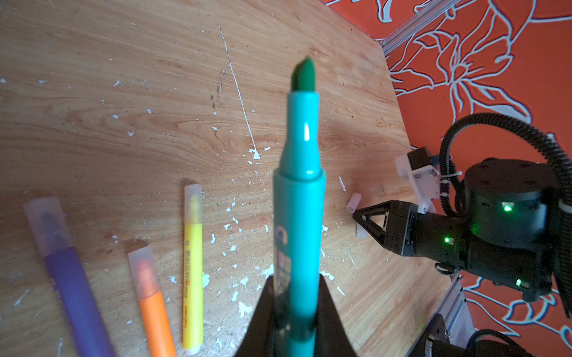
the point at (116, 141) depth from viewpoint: 6.9 inches.
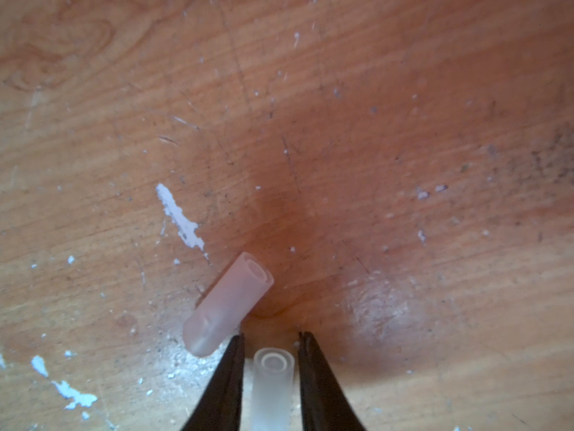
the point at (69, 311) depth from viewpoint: 3.9 inches.
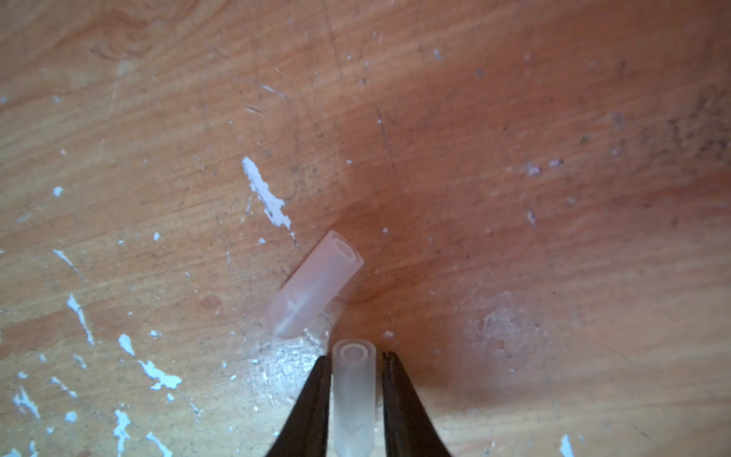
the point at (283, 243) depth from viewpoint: 3.8 inches.
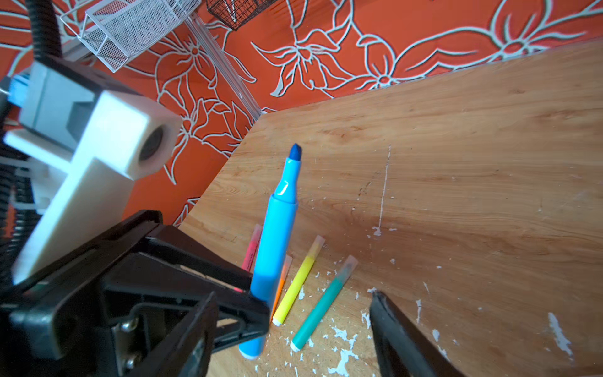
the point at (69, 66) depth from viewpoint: 3.8 inches.
